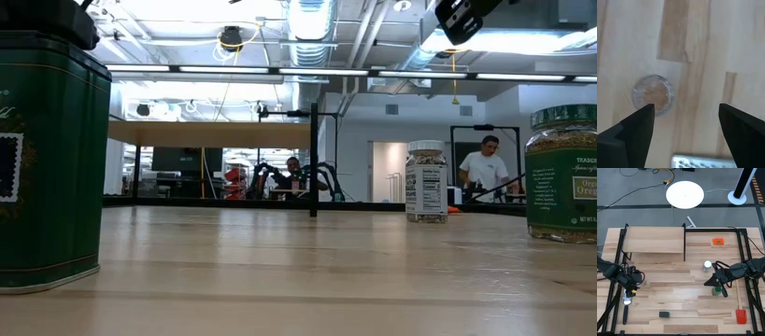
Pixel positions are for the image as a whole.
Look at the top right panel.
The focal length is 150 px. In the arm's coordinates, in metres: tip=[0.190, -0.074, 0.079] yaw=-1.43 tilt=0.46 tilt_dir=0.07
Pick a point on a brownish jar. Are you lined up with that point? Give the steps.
Brownish jar: pixel (653, 94)
Going straight down, the gripper lands at: (681, 107)
Offset right in the image ≈ -0.035 m
Offset up in the image ≈ 0.016 m
Image right, in the arm's axes = (cos(yaw), sin(yaw)) = (cos(-1.43), sin(-1.43)) = (0.140, -0.990)
Image up, in the arm's axes = (-sin(yaw), cos(yaw)) = (0.990, 0.140)
Move = offset right × image right + offset up × image up = -0.035 × (0.140, -0.990) + 0.016 × (0.990, 0.140) = (0.011, 0.037) m
Goal = tip + move = (0.190, -0.074) + (0.011, 0.037) = (0.201, -0.037) m
Length of the move = √(0.011² + 0.037²) = 0.039 m
Lined up (within 0.02 m)? 0.039 ≥ 0.02, so no
